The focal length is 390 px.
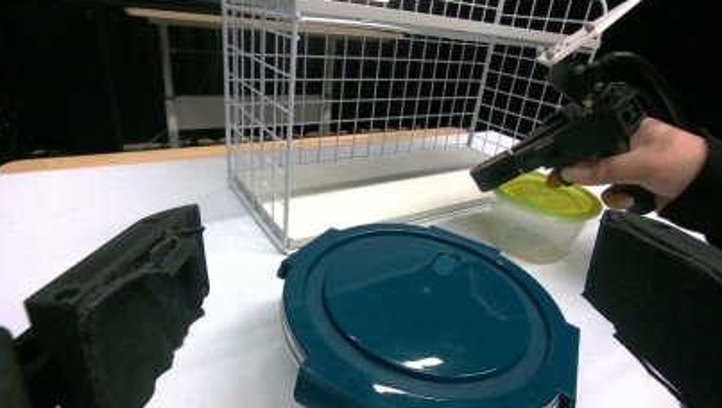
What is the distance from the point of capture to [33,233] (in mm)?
325

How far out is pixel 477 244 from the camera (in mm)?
261

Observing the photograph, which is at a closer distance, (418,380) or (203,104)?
(418,380)

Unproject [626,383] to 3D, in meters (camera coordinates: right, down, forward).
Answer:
(0.175, 0.119, 0.254)

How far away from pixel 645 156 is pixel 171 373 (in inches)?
14.47

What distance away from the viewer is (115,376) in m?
0.062

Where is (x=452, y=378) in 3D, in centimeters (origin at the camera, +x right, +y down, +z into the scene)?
(3.8, 7.2, 15.9)

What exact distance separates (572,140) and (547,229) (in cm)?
8.6

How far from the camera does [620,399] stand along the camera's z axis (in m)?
0.242

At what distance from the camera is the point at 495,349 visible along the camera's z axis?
17.7 cm

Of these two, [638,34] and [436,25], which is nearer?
[436,25]

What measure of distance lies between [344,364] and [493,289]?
10.1cm

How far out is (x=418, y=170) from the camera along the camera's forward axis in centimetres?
52.2

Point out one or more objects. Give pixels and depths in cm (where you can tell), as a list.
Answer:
- dark teal lid (420, 319): 18.8 cm
- two-level white wire rack (357, 92)
- lime lid (545, 201): 37.3 cm

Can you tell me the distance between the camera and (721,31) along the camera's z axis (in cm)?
98.1

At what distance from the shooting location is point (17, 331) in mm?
235

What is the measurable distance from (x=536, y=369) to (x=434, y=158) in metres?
0.427

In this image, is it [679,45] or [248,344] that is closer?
[248,344]
